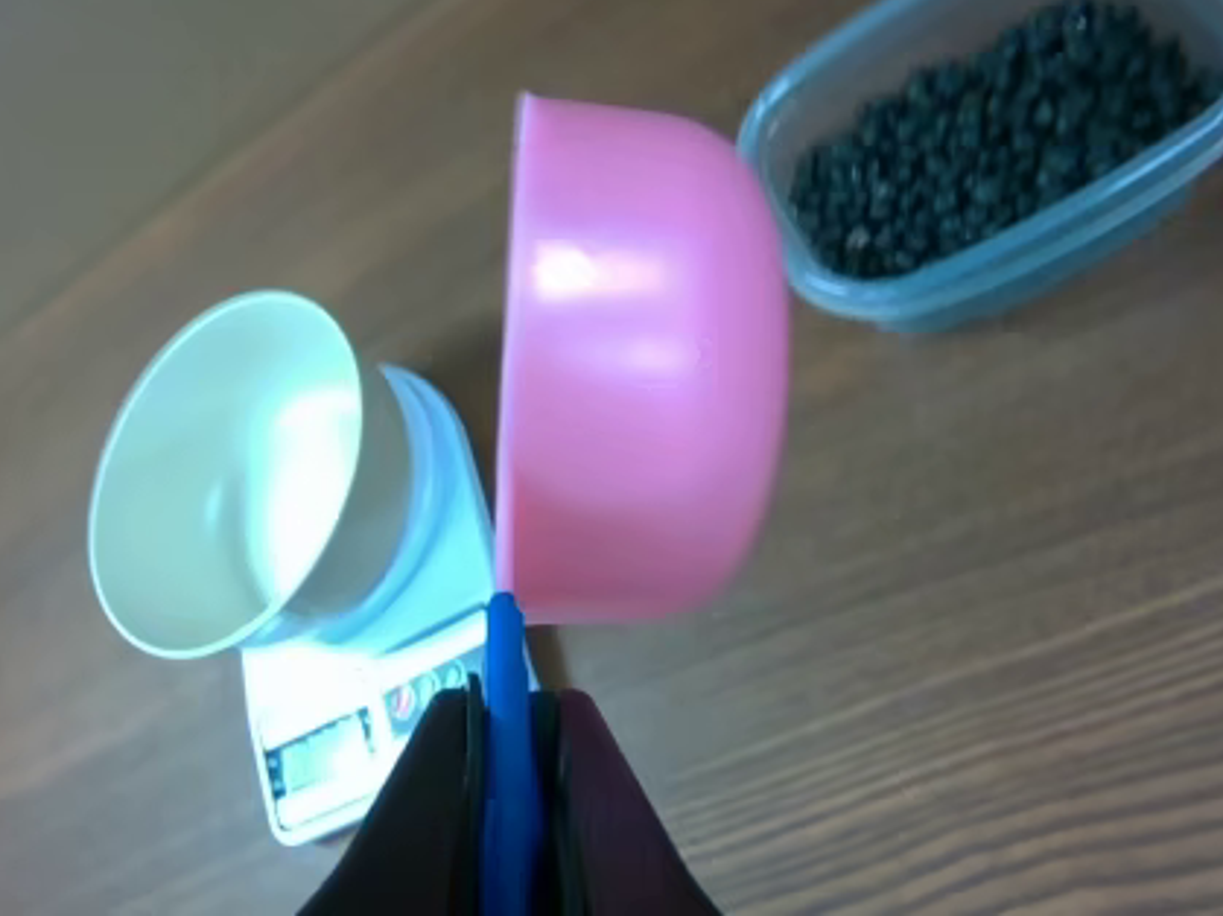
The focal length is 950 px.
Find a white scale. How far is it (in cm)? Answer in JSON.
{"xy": [345, 681], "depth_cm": 43.9}
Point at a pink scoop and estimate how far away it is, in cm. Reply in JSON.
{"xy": [637, 421], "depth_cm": 8.8}
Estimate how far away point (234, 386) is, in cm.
47.9
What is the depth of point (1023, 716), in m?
0.314
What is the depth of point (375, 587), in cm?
41.9
